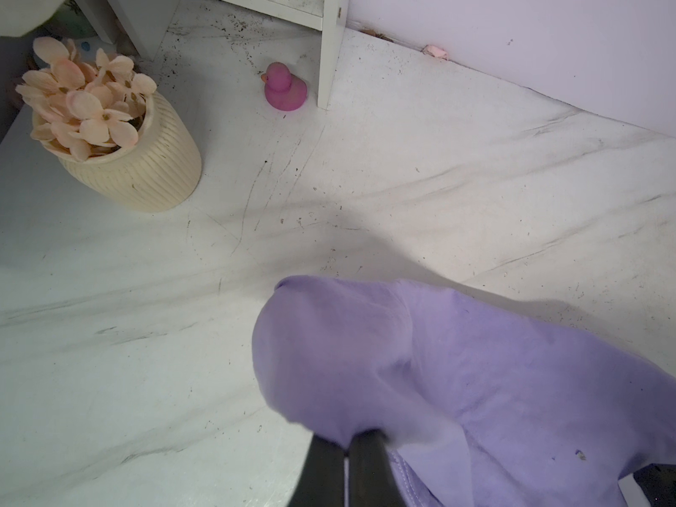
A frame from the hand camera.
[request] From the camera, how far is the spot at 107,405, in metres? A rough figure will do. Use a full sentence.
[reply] The range from the camera to the spot at 107,405 is 0.27 metres.
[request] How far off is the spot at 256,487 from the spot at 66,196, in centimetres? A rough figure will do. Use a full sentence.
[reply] The distance of the spot at 66,196 from the spot at 256,487 is about 33 centimetres.
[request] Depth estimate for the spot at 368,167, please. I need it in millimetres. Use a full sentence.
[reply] From where the picture was taken, the spot at 368,167 is about 347 millimetres away.
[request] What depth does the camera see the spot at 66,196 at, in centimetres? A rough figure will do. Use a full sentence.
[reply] The range from the camera to the spot at 66,196 is 30 centimetres.
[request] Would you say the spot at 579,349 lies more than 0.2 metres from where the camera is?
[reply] yes
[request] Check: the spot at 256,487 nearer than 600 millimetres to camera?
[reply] yes
